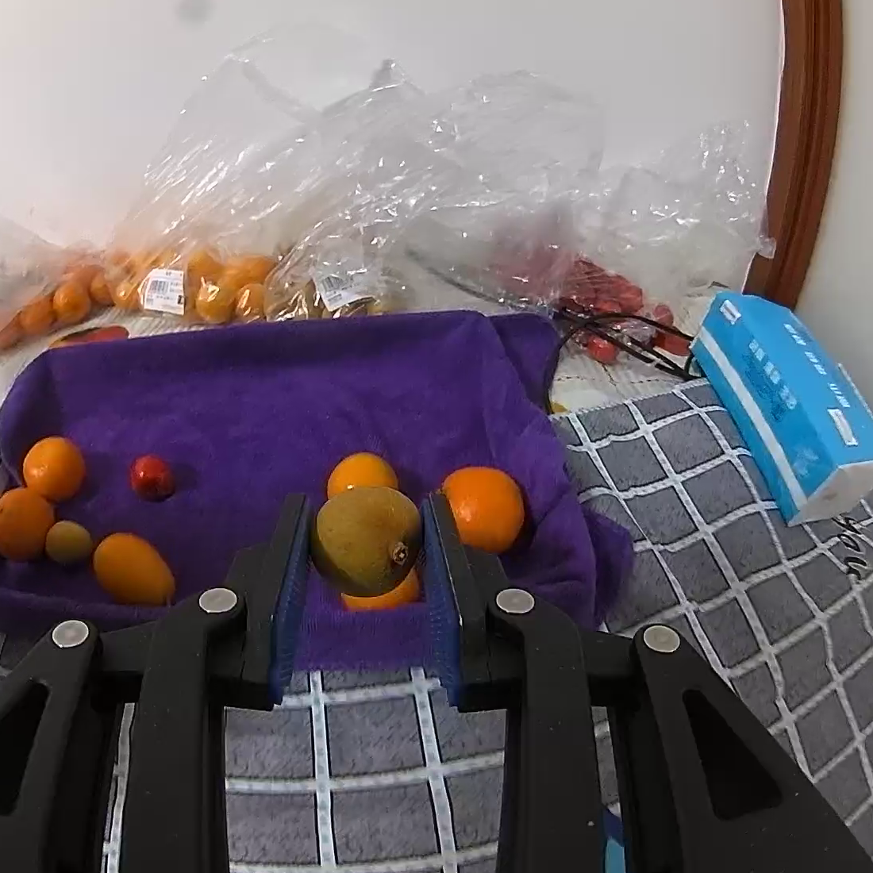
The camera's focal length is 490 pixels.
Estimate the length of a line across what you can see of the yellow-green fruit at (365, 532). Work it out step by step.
True size: about 2.6 cm
Endpoints: (365, 486), (365, 596)
Size in the image = 596 - 486 = 110 px
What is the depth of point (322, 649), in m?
0.169
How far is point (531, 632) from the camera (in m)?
0.067
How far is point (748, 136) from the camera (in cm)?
29.8
